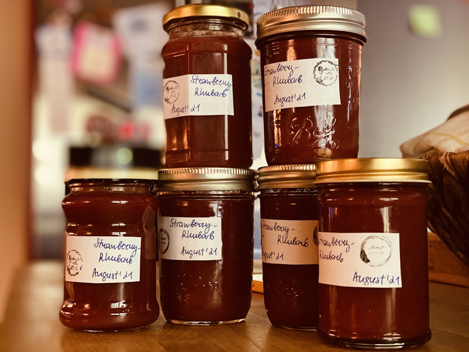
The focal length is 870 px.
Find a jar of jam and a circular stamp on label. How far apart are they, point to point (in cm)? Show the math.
Jar of jam: at (373, 252), depth ~ 57.8 cm
Circular stamp on label: at (376, 250), depth ~ 57.8 cm
Gap across the image ~ 0.2 cm
Depth gap = 57.8 - 57.8 = 0.0 cm
Distance = sqrt(gap across the image**2 + depth gap**2) = sqrt(0.2**2 + 0.0**2) = 0.2 cm
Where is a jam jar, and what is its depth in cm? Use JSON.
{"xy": [208, 87], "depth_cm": 69.1}
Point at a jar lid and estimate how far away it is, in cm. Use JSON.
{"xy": [372, 171], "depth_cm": 57.9}
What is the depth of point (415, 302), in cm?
58.5
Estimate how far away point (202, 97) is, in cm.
69.1
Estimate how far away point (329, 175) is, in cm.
59.6
